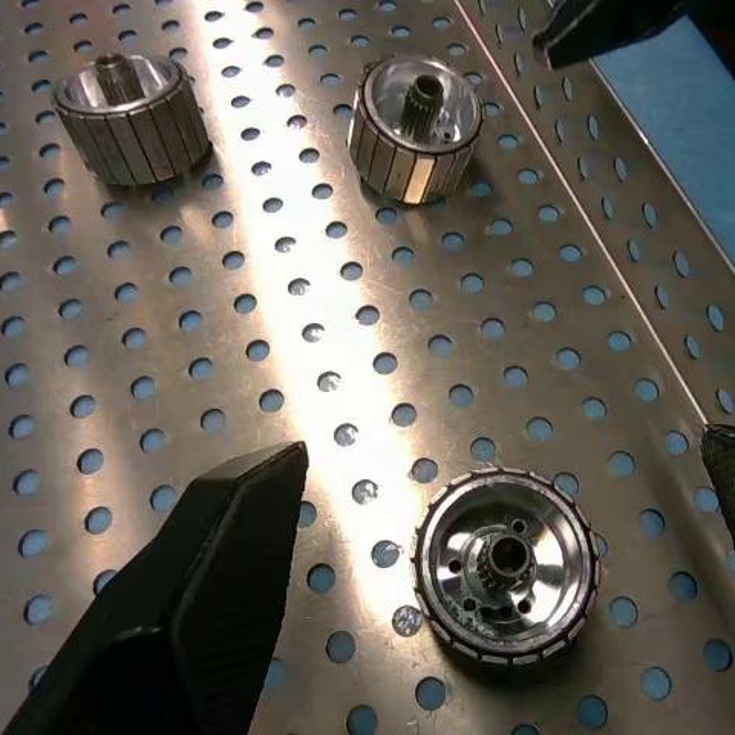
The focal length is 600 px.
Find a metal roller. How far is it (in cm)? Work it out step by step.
Pixel: (127, 107)
Edges: (73, 138), (193, 98)
Span in the image = sqrt((193 - 73)^2 + (138 - 98)^2) = 126 px
True span ≈ 3.4 cm
Distance from the camera = focal length * true span / span in the image = 600 * 3.4 / 126 = 16.2 cm
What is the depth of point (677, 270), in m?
0.170
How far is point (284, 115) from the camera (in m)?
0.186
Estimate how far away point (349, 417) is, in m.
0.144
